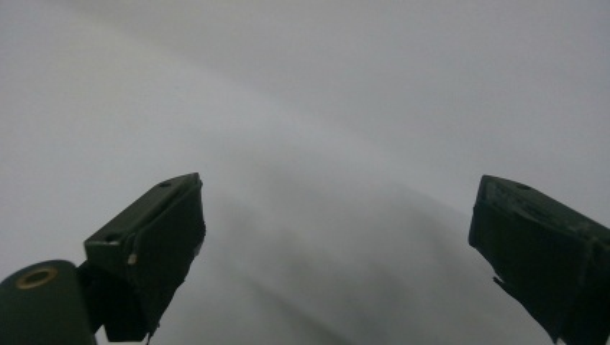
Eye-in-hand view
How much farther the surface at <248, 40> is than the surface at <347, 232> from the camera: 0.068 m.
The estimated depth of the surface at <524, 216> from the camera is 0.071 m.
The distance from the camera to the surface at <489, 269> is 0.122 m.
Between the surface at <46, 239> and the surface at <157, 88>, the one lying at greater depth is the surface at <157, 88>.
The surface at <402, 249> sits 0.127 m from the camera.
